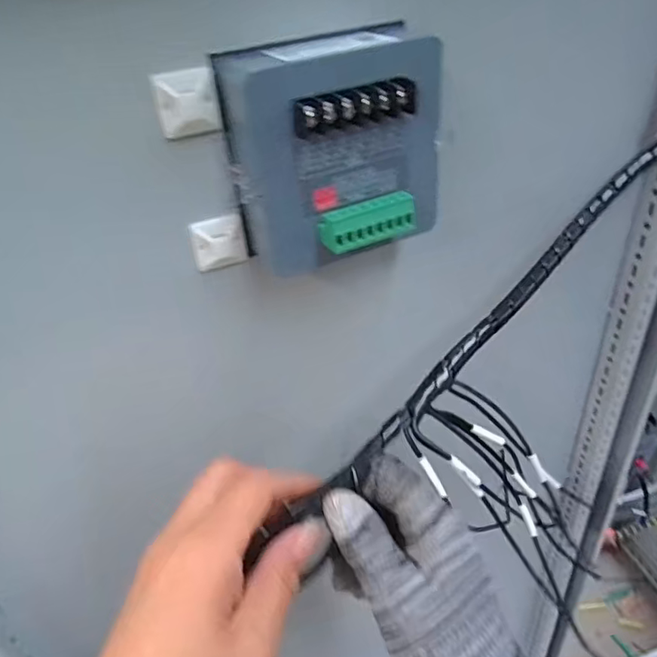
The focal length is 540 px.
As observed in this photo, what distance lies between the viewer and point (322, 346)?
13.11 inches

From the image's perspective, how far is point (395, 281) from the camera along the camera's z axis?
328 millimetres

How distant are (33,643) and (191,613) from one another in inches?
7.73

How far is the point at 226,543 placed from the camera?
0.746 ft

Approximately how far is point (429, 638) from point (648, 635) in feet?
4.615

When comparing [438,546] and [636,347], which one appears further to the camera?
[636,347]

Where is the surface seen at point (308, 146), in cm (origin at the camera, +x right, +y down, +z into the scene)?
(-0.8, -7.6, 22.6)

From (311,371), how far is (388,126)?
158mm

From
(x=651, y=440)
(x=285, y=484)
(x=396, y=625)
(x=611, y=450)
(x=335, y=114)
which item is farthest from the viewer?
(x=651, y=440)

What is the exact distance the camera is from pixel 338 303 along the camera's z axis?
32.0cm

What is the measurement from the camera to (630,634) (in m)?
1.284

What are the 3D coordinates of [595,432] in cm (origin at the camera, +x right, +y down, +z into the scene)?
(25.3, 9.9, 51.2)

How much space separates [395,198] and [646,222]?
0.247m

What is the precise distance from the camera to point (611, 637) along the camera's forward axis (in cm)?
128.8

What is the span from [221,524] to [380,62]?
205 millimetres

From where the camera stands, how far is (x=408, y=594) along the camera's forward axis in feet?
0.808

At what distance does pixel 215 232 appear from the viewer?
25.5cm

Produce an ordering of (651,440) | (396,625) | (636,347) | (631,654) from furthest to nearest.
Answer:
(631,654) → (651,440) → (636,347) → (396,625)

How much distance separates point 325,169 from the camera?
0.235 m

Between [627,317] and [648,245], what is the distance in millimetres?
65

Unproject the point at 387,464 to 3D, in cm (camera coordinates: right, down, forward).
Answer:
(3.0, 6.9, 27.6)

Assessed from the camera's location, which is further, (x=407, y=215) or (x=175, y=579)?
(x=407, y=215)

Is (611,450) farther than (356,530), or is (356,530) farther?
(611,450)
